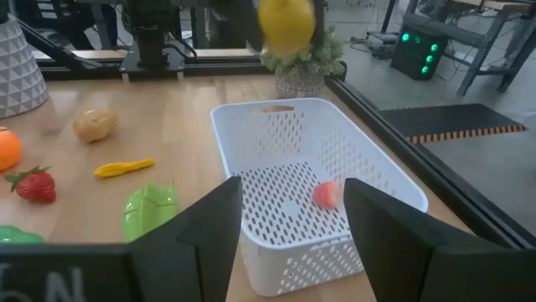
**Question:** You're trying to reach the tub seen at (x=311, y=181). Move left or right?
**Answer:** Right for the tub seen at (x=311, y=181).

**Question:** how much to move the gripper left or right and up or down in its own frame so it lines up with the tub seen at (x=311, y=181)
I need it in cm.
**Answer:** Move the gripper 4.6 centimeters right and 10.3 centimeters down.

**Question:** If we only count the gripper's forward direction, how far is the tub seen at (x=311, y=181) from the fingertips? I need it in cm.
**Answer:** Roughly 21.4 centimeters ahead of the tips.

